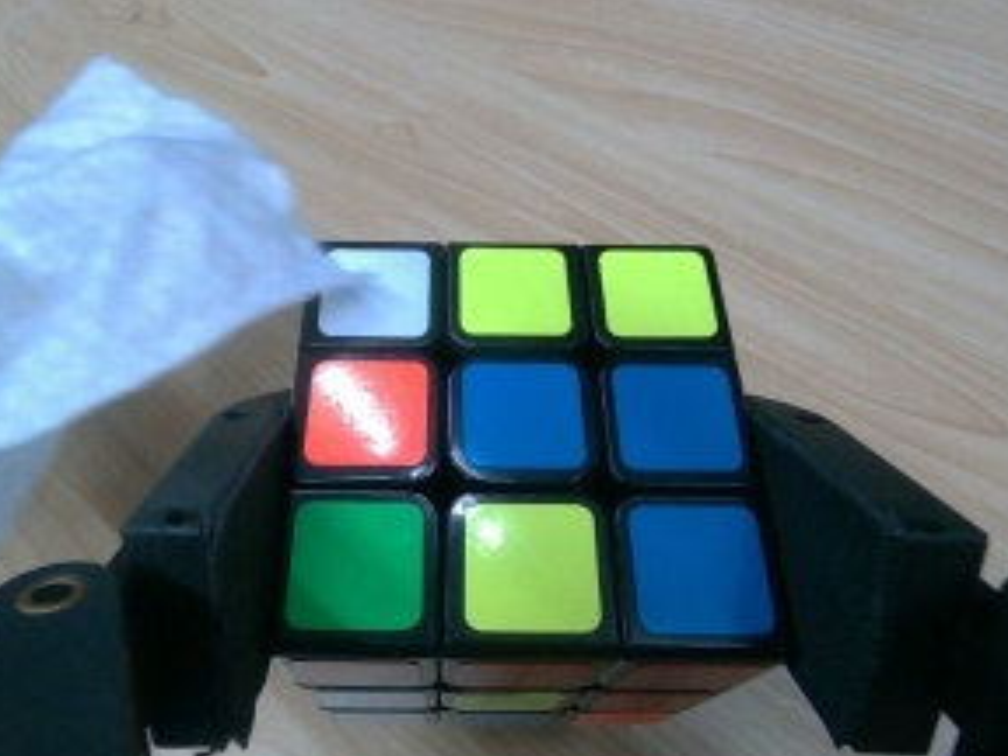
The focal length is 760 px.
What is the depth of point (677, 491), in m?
0.078
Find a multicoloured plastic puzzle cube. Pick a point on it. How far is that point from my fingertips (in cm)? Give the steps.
Where the fingertips would meet: pixel (496, 460), depth ≈ 11.2 cm
Multicoloured plastic puzzle cube: pixel (533, 565), depth ≈ 7.4 cm
Ahead = object depth − fingertip depth = 7.4 − 11.2 = -3.8 cm
Right of the fingertips ≈ 0.1 cm
Down from the fingertips ≈ 0.8 cm
Straight-line distance = √(ahead² + right² + down²) = √((-3.8)² + 0.1² + 0.8²) = 3.9 cm
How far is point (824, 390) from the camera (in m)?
0.186
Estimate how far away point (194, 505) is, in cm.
6.3
